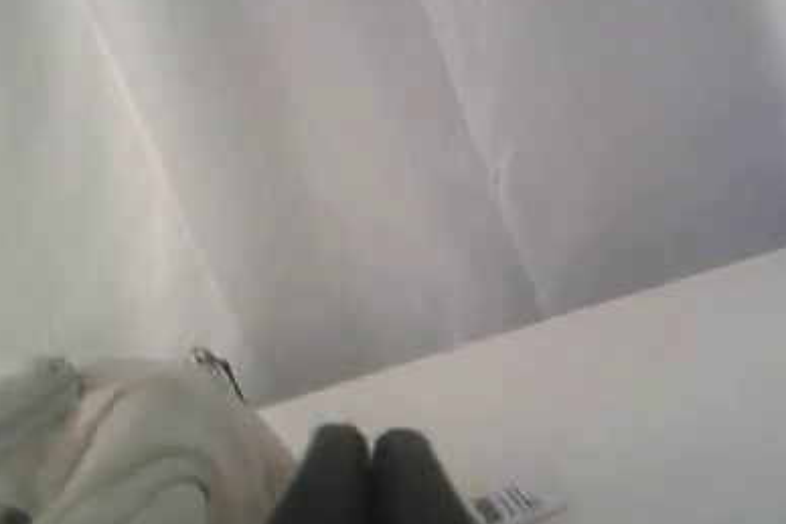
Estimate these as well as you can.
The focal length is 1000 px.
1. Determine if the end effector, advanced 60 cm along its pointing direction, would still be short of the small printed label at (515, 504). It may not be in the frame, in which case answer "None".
no
